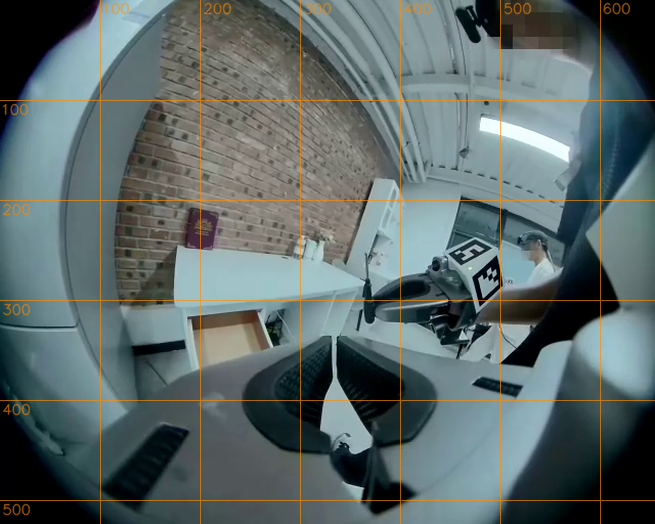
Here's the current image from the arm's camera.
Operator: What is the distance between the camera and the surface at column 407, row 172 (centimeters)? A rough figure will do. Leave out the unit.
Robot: 235
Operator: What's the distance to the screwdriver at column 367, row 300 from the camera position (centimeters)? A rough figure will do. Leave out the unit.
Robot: 21
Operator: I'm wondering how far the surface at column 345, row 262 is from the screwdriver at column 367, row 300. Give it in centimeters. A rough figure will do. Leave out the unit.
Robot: 183
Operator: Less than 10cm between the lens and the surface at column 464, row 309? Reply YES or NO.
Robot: NO.
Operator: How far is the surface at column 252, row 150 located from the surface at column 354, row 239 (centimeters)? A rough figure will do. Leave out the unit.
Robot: 153
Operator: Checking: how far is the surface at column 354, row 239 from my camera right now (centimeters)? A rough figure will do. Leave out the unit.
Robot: 200
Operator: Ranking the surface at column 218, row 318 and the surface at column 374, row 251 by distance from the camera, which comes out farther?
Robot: surface at column 374, row 251
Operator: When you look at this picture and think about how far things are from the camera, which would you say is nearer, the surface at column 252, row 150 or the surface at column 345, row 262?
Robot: surface at column 252, row 150
